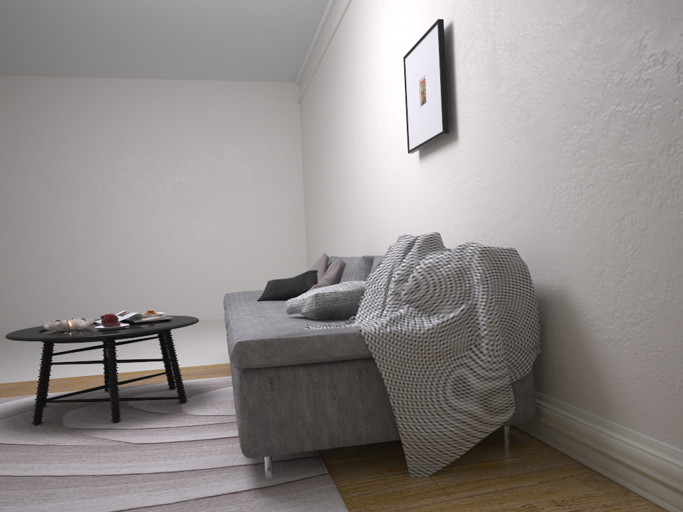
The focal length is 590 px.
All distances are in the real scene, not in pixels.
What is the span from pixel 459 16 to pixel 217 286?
19.2ft

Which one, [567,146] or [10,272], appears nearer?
[567,146]

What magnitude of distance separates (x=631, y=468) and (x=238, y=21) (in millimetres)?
5652

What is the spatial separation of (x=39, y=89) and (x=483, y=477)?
7.64m

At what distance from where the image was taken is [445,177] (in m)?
3.14

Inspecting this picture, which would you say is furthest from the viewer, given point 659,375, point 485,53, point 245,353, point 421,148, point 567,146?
point 421,148

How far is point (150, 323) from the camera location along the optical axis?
3.28 metres

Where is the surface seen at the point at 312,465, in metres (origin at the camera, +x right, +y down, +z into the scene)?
(-0.19, 0.74, 2.10)

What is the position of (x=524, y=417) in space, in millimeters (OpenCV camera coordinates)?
(584, 590, 2164)

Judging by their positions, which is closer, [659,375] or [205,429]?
[659,375]

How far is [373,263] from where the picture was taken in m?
3.49

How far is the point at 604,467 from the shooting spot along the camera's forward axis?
190 cm

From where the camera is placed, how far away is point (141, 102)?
7.73 m

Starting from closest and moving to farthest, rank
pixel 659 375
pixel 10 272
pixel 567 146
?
pixel 659 375 < pixel 567 146 < pixel 10 272

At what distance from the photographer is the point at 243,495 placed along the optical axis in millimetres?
1868

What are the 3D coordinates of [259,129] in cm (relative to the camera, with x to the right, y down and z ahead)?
(-144, -175, 809)

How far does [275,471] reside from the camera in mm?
2061

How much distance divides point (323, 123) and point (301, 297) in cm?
397

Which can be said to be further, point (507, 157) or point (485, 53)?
point (485, 53)

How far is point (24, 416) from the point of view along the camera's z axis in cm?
302

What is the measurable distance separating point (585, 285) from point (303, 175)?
648 centimetres

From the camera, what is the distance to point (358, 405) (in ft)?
6.62

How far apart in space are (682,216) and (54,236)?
24.9ft
